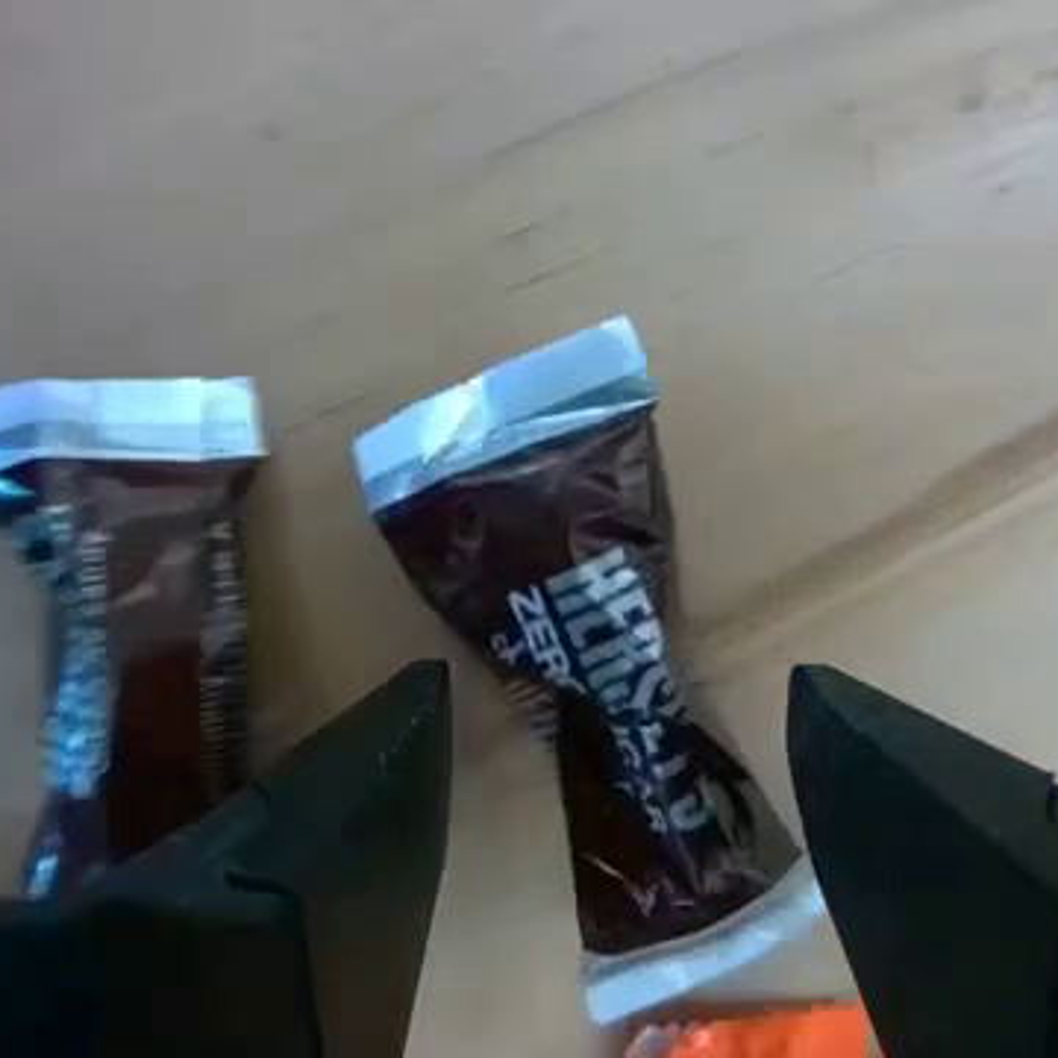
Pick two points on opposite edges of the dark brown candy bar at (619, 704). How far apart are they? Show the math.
True size ≈ 7.3 cm
Edges: (483, 372), (728, 971)
Size in pixels = √((728 − 483)² + (971 − 372)²) = 647 px
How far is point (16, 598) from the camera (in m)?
0.11
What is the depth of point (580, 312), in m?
0.11
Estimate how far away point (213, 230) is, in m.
0.10
